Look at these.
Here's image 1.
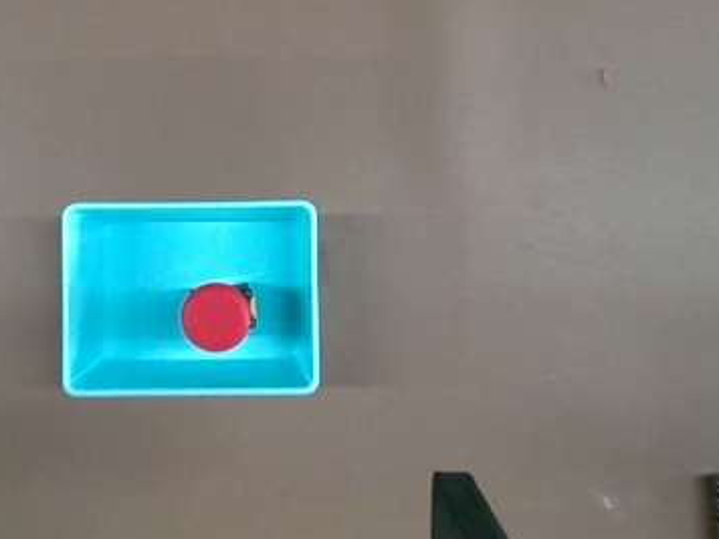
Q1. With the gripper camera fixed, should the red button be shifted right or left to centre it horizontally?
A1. right

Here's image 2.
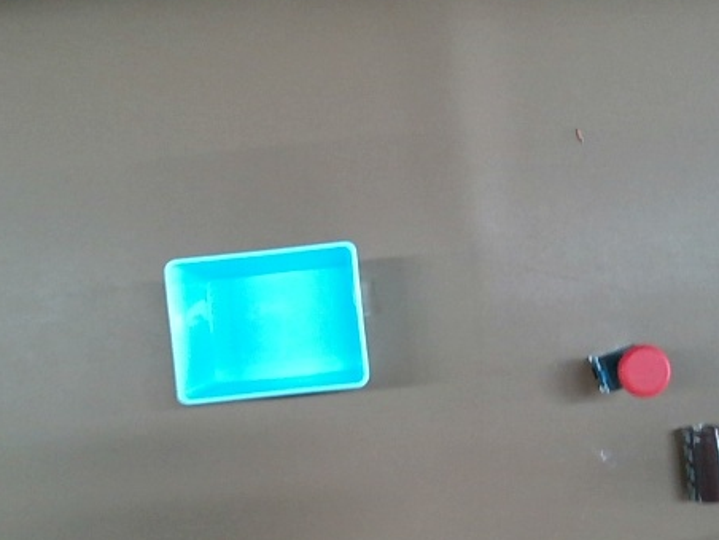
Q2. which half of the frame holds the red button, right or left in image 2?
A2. right

